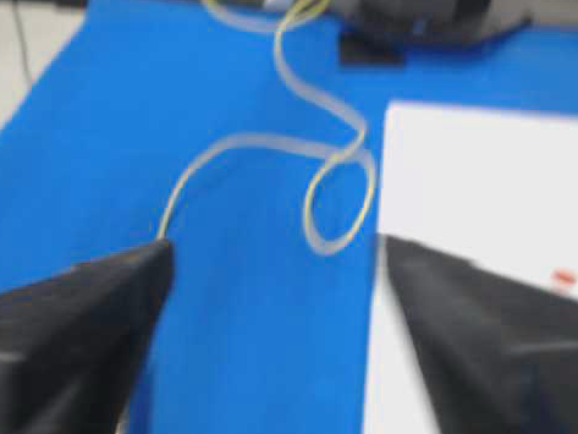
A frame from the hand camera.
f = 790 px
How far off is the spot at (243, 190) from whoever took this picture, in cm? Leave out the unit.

55.8

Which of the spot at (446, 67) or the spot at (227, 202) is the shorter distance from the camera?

spot at (227, 202)

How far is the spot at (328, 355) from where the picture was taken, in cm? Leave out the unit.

45.0

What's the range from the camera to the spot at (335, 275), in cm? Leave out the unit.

49.8

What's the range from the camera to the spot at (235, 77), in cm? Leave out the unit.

66.6

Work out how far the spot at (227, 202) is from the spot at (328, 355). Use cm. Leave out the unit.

14.7

